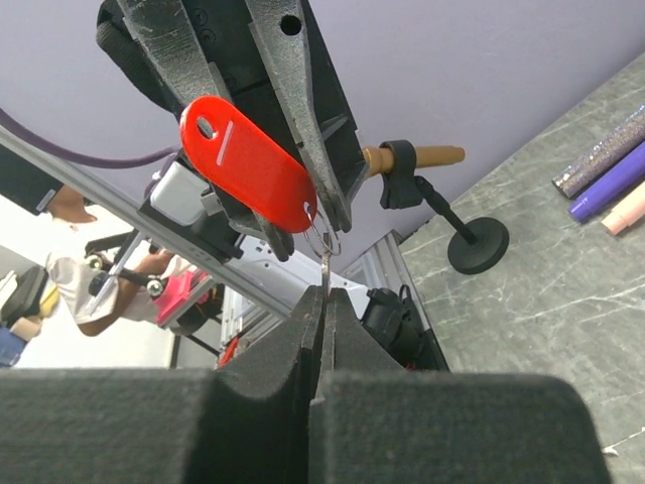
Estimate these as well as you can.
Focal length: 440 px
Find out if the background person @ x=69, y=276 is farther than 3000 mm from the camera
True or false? false
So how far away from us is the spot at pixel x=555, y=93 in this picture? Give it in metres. 0.785 m
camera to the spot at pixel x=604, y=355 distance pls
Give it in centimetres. 50.0 cm
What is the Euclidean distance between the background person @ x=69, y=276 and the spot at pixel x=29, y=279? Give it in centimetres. 173.8 cm
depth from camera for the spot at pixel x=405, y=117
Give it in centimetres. 78.5 cm
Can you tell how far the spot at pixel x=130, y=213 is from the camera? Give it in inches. 31.9 in
